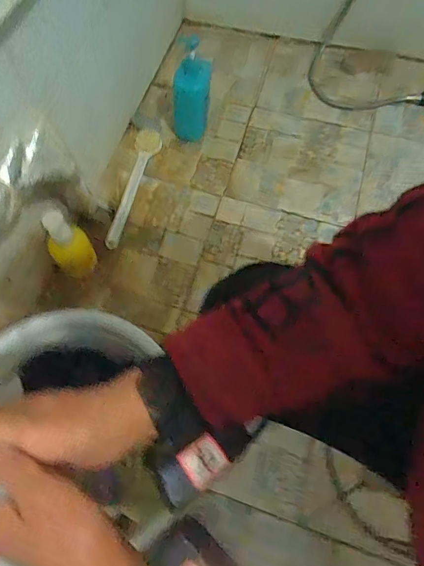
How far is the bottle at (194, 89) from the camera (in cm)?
92.3
